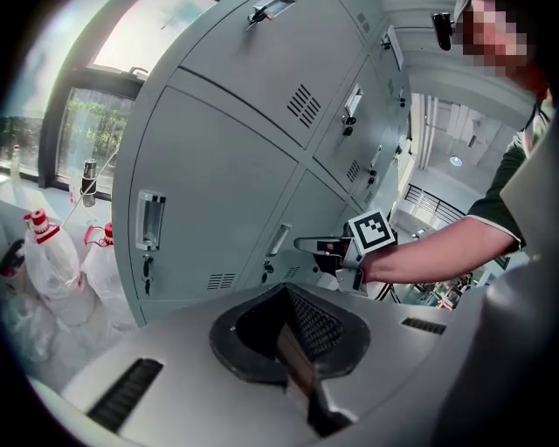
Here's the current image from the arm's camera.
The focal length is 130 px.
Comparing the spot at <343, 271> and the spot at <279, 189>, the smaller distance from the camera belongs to the spot at <343, 271>.
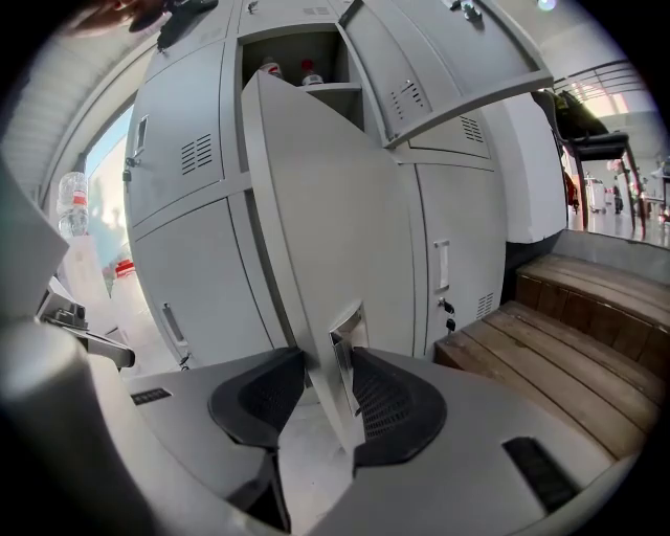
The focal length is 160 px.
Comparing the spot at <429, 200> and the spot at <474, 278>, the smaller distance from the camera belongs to the spot at <429, 200>.
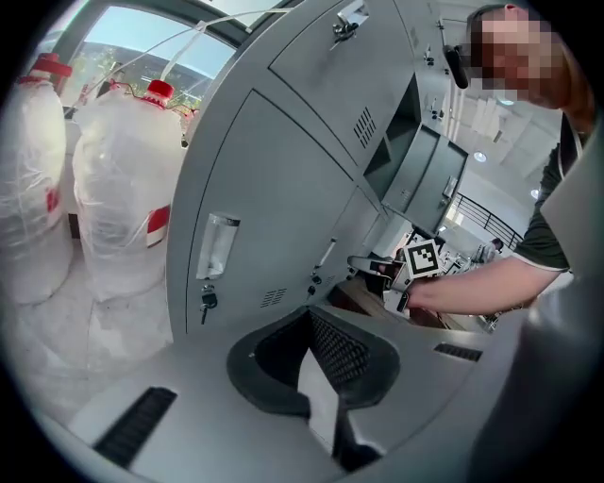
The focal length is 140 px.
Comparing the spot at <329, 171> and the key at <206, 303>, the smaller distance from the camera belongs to the key at <206, 303>.
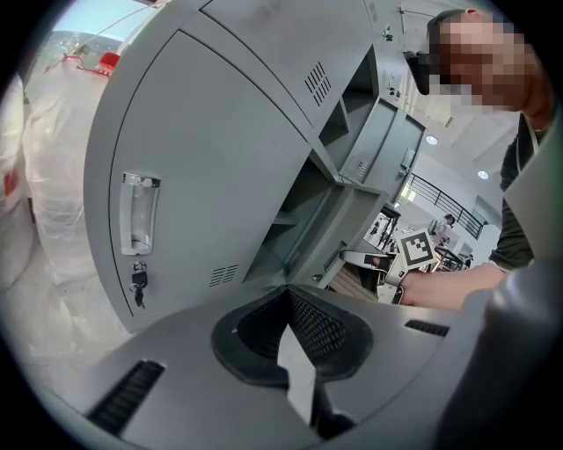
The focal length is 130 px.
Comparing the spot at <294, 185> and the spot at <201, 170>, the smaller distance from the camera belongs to the spot at <201, 170>.
